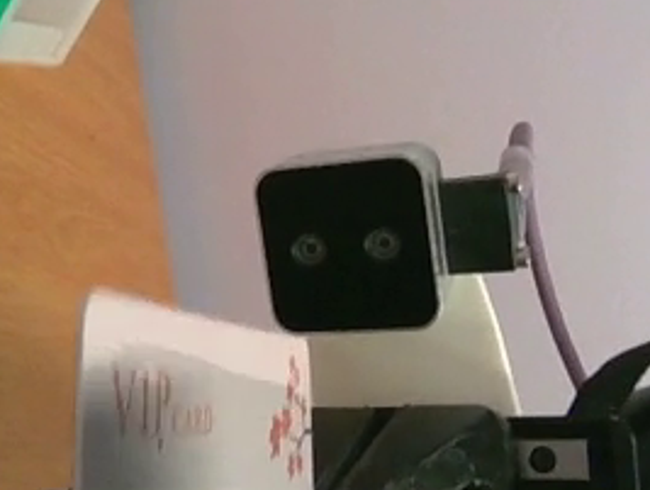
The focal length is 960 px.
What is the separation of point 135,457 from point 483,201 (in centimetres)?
14.1

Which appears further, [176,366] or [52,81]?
[52,81]

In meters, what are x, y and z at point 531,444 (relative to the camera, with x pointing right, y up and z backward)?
(0.046, -0.045, -0.222)

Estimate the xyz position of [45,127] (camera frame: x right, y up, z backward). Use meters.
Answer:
(-0.199, 0.083, -0.661)

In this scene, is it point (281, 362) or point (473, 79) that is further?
point (473, 79)

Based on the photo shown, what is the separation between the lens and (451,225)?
0.740ft

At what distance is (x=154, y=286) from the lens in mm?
799

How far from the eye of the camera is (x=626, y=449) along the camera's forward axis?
0.707ft

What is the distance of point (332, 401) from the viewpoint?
0.233 meters

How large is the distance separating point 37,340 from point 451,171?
0.413 meters

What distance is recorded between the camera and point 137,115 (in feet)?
2.825

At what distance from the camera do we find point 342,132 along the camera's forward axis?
88.0cm

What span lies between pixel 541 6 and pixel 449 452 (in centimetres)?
74.5

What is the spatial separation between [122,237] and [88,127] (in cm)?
9.1

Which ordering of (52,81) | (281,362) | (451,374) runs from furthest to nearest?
(52,81), (451,374), (281,362)

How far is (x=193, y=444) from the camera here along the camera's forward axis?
11.2 centimetres

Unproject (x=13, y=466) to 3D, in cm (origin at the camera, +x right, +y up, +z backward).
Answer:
(-17.3, -12.3, -51.9)

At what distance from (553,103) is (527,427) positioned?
660mm

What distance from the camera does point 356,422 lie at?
0.206m

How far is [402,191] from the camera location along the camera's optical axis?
0.219 meters

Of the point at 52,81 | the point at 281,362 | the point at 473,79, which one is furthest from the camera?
the point at 473,79

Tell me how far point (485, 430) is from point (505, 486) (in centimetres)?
1.5

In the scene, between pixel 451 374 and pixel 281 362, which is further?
pixel 451 374
